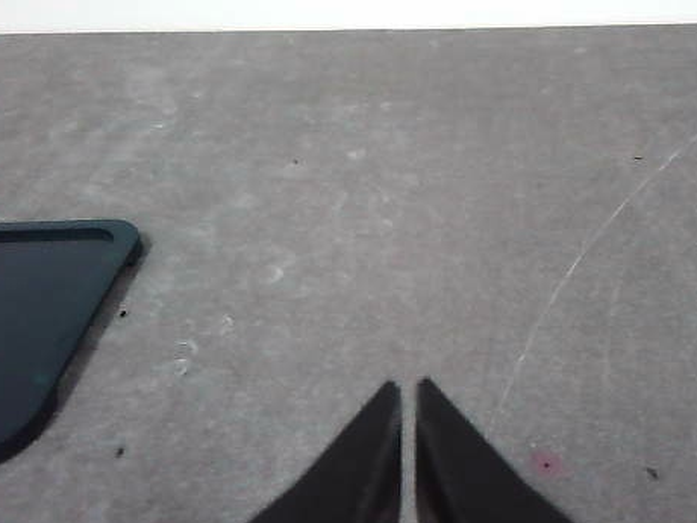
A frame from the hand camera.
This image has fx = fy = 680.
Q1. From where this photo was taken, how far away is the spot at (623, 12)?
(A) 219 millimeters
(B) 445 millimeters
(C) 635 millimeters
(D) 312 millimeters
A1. C

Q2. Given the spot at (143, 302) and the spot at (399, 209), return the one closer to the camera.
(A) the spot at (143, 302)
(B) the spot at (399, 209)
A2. A

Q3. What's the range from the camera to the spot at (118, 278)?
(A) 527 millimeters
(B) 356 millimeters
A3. B

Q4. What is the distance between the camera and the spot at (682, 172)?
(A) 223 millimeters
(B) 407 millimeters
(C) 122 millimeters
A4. B

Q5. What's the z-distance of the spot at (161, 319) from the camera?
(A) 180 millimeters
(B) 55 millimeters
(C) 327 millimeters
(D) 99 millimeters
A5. C

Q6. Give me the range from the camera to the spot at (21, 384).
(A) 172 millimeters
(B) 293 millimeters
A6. B

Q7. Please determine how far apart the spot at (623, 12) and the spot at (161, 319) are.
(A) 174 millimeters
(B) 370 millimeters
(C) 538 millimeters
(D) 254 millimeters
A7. C

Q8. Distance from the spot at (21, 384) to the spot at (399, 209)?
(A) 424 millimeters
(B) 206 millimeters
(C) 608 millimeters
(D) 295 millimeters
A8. B

